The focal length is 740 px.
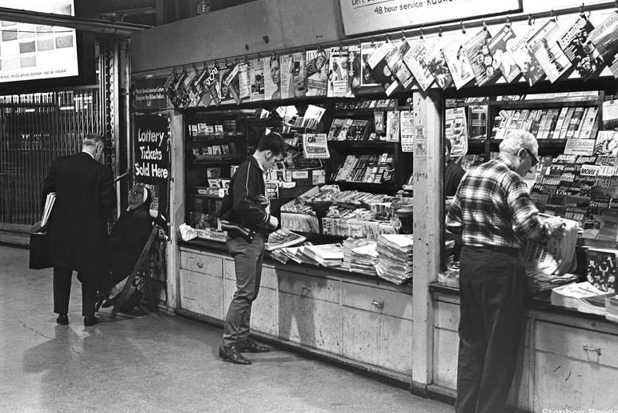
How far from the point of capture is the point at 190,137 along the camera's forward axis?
23.4ft

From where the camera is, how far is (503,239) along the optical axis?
4.02 m

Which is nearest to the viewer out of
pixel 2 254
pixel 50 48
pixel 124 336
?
pixel 124 336

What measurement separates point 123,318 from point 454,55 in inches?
168

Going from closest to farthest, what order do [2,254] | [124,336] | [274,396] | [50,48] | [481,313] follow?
[481,313]
[274,396]
[124,336]
[50,48]
[2,254]

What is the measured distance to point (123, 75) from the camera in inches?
374

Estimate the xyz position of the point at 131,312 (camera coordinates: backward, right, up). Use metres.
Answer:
(-7.33, -1.76, -1.05)

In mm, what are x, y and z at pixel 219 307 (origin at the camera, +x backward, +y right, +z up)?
(-6608, -799, -907)

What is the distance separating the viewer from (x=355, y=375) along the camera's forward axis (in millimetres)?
5268

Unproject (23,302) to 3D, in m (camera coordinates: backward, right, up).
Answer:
(-7.95, -3.07, -1.03)

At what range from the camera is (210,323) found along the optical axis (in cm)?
667

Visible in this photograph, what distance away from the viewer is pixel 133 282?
7.13 meters

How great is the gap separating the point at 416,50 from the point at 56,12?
566cm

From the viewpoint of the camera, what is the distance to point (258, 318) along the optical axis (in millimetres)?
6188

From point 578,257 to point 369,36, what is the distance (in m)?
2.02

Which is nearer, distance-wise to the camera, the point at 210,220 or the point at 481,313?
the point at 481,313

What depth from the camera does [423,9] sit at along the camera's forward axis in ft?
15.2

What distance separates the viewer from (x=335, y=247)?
18.9ft

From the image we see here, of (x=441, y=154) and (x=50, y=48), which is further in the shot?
(x=50, y=48)

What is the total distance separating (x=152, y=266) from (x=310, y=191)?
76.8 inches

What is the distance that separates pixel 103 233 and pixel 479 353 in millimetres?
4041

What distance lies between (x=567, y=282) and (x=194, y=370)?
2.74 metres

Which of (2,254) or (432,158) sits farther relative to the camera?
(2,254)
